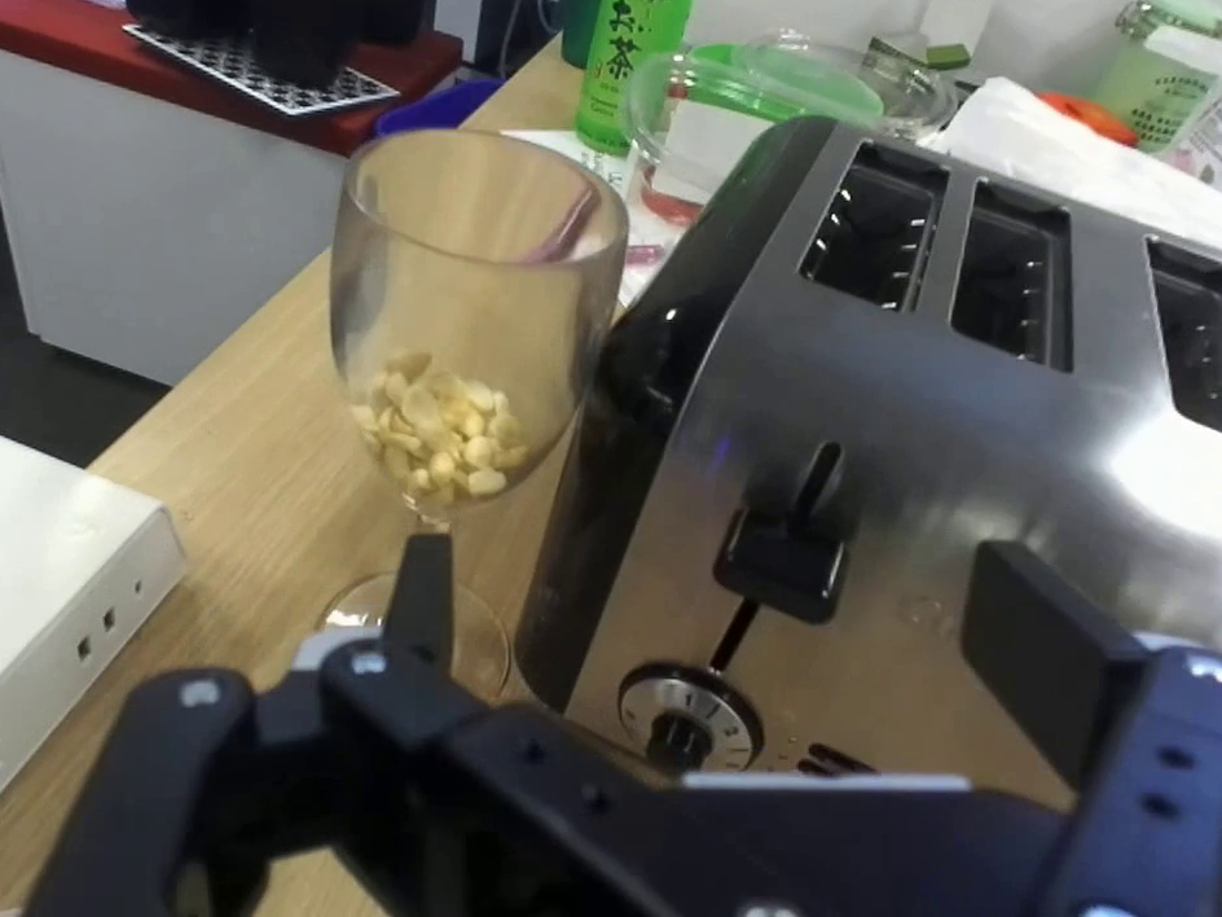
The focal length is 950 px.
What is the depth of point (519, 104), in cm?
83.1
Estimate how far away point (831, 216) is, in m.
0.356
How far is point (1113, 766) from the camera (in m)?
0.090
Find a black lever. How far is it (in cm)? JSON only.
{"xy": [778, 565], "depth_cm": 25.2}
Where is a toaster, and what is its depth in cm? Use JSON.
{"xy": [933, 364], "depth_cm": 27.0}
